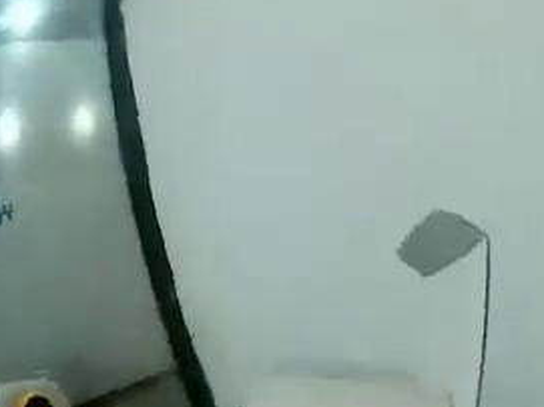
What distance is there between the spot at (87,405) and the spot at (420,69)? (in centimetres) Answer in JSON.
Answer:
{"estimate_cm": 89.4}
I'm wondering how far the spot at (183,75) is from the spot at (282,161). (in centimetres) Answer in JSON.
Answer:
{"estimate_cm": 33.9}
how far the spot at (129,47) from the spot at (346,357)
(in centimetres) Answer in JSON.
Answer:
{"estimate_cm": 92.3}
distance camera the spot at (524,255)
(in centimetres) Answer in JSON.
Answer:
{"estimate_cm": 36.2}
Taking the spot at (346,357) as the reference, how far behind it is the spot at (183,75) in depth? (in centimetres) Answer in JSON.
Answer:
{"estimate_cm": 24.5}
